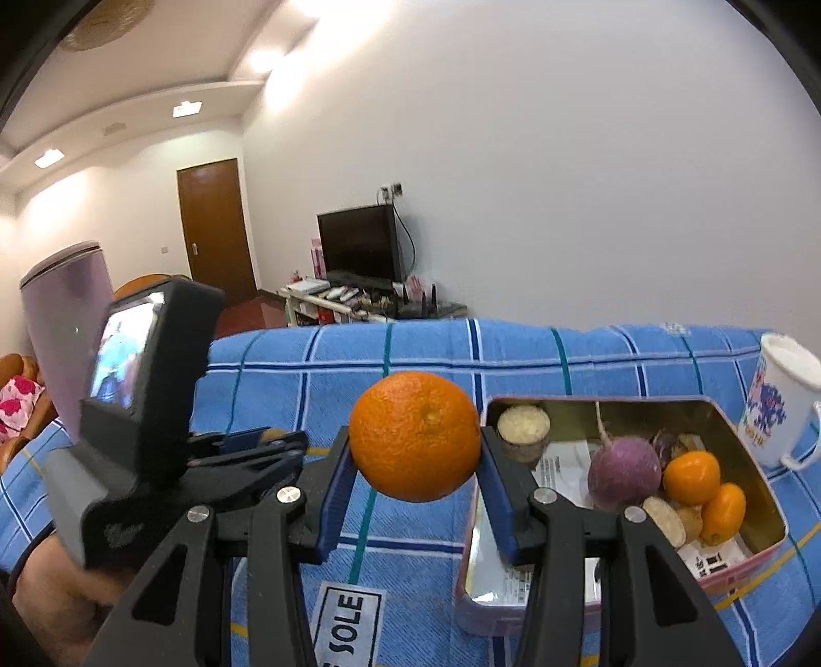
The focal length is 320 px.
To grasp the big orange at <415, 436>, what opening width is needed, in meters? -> 0.044
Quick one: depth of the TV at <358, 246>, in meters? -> 1.829
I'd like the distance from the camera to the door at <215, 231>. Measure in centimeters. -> 342.4
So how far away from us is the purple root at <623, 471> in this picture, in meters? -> 0.140
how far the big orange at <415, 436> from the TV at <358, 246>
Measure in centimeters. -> 189.4
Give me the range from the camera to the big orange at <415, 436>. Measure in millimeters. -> 94
